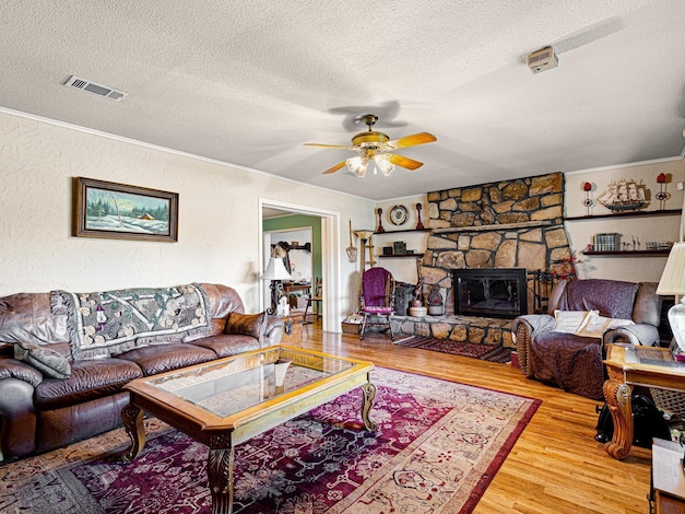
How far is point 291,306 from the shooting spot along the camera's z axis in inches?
333

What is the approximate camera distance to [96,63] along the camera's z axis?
220 centimetres

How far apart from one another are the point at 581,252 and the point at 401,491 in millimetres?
4537

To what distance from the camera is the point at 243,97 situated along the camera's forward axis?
264 cm

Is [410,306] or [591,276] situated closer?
[591,276]

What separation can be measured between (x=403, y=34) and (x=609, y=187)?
14.1ft

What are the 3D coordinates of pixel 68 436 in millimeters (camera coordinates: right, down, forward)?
(-1773, 1162, 2256)

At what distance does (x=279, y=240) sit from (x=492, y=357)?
6.61 meters

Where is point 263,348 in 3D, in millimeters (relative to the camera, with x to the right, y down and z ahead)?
(-729, 844, 3238)

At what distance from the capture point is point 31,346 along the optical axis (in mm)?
2345

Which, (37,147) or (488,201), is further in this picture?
(488,201)

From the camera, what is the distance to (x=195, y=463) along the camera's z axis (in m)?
2.11

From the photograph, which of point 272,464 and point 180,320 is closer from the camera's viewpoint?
point 272,464

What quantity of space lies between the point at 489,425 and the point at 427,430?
0.47 metres

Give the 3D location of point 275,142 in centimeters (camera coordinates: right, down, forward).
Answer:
(-69, -117, 360)

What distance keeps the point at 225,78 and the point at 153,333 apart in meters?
2.30

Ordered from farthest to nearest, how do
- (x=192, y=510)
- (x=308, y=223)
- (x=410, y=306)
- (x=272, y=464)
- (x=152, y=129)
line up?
(x=308, y=223), (x=410, y=306), (x=152, y=129), (x=272, y=464), (x=192, y=510)

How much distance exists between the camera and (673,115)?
119 inches

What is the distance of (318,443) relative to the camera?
2339mm

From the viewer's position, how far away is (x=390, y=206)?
6.84m

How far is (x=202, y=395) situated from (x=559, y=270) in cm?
490

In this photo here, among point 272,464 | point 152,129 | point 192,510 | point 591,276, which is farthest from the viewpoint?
point 591,276

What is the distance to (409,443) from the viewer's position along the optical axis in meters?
2.33
